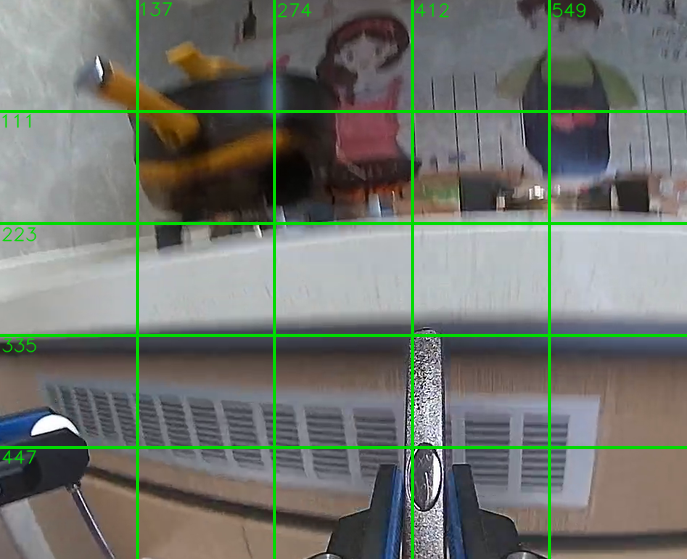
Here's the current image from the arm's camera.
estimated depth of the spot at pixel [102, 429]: 41 centimetres.
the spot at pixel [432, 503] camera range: 10 centimetres.
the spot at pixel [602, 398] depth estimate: 23 centimetres.
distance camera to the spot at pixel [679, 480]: 21 centimetres.
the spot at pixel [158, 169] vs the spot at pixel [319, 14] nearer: The spot at pixel [158, 169].
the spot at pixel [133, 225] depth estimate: 87 centimetres.
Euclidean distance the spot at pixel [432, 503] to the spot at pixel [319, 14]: 100 centimetres.
